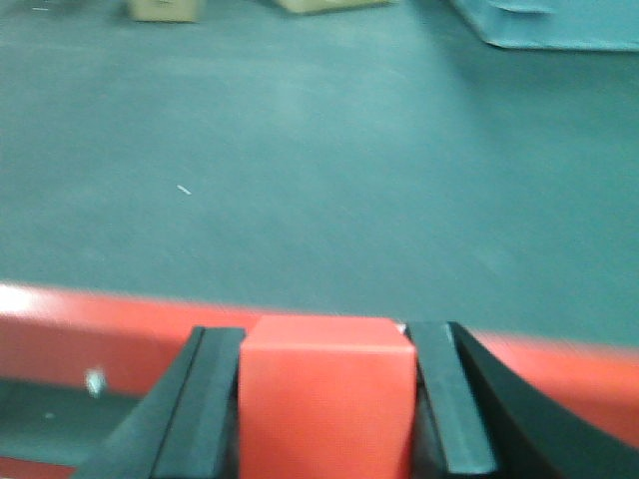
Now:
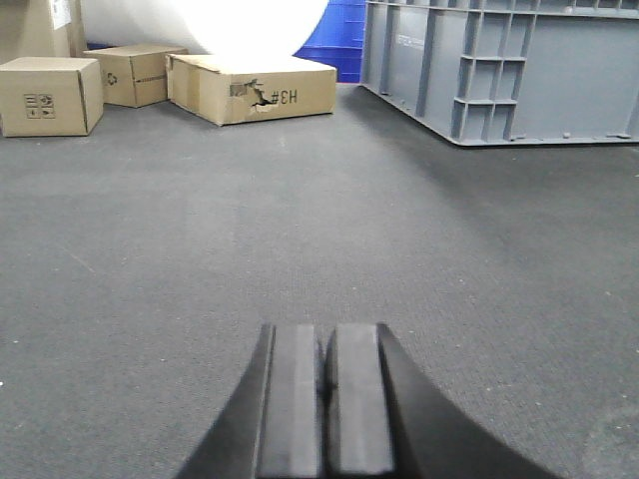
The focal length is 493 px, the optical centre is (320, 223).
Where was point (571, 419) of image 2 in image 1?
[515, 266]
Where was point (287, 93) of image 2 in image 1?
out of view
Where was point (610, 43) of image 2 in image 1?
out of view
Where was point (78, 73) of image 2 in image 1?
out of view
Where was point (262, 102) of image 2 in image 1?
out of view
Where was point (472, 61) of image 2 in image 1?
out of view
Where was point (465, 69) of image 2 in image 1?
out of view
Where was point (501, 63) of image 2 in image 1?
out of view
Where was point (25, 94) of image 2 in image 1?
out of view
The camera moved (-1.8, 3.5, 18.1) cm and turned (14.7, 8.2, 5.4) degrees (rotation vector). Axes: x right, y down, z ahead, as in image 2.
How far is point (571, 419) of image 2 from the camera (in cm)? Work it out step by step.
Same point in image 1: (515, 266)
Lens distortion: small
Corrected for the turn = (515, 266) rotated by (-14.7, -8.2, -5.4) degrees = (454, 378)
Parallax in x = 454 - 571 = -117 px
Pixels from centre = 454 - 320 = 134 px
Depth = (focal length · move right - pixels from centre · move ahead) / parallax = (493 · (-1.8) - 134 · 18.1) / (-117) = (-887.4 - 2425.4) / (-117) = -3312.8 / (-117) = 28.3 cm
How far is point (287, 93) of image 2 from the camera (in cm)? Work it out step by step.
Same point in image 1: out of view, so can't triangulate
Depth by eye ≈ 89.0 cm
